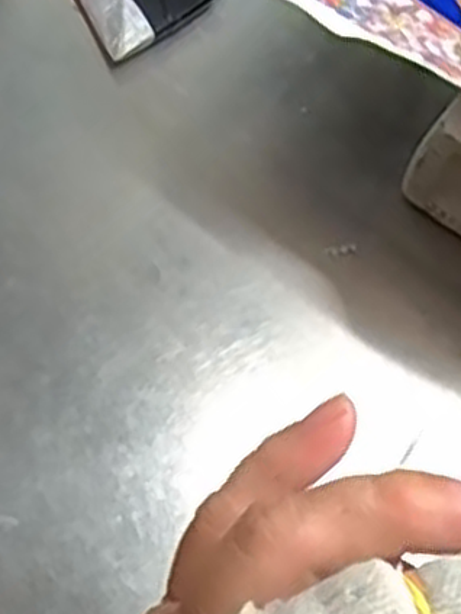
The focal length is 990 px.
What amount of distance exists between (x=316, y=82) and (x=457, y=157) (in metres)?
0.081

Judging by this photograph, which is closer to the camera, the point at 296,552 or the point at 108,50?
the point at 296,552

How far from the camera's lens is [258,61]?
39.9 centimetres

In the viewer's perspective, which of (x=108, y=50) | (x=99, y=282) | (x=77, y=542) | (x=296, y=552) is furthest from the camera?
(x=108, y=50)

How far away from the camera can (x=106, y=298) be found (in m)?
0.348

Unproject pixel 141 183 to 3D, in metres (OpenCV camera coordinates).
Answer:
(-0.034, -0.046, 0.369)

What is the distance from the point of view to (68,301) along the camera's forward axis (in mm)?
345

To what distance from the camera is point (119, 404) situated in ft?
1.088

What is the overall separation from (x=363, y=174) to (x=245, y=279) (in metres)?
0.068

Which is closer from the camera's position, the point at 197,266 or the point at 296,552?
the point at 296,552

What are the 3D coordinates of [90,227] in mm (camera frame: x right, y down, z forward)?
(-51, -29, 358)

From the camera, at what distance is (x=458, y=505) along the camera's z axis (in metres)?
0.190

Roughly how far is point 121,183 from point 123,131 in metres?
0.024

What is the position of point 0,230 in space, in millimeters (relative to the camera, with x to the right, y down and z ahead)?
(-83, -28, 352)

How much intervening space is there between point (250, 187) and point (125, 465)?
117mm

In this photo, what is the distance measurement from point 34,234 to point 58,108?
2.14 inches

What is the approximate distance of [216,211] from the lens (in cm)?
36.8

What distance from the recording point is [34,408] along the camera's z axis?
12.90 inches

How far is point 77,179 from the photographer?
1.196 ft

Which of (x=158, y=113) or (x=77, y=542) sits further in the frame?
(x=158, y=113)

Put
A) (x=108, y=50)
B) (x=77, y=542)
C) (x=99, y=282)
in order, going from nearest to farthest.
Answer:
1. (x=77, y=542)
2. (x=99, y=282)
3. (x=108, y=50)

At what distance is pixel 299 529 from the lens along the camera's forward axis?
0.189 metres

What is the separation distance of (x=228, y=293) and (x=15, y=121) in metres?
0.104
